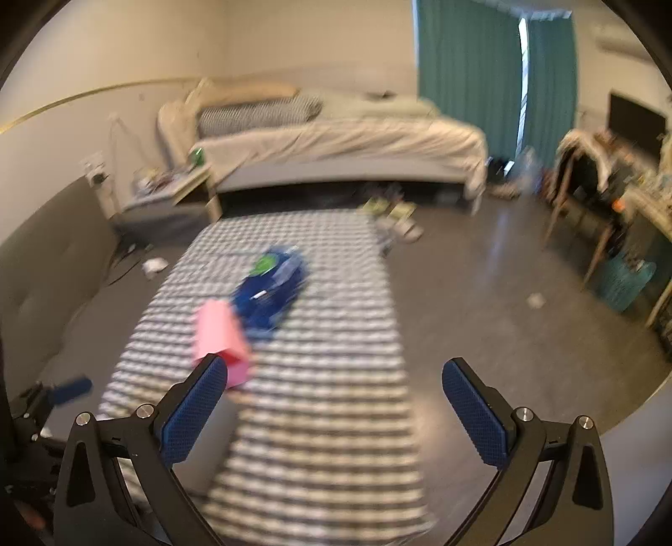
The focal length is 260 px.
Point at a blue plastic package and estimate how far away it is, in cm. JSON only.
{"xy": [262, 300], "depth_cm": 29.3}
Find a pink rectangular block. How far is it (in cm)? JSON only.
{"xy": [220, 336], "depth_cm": 24.8}
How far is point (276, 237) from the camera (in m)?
0.50
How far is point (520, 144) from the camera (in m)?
2.49
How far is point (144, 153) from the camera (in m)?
1.13
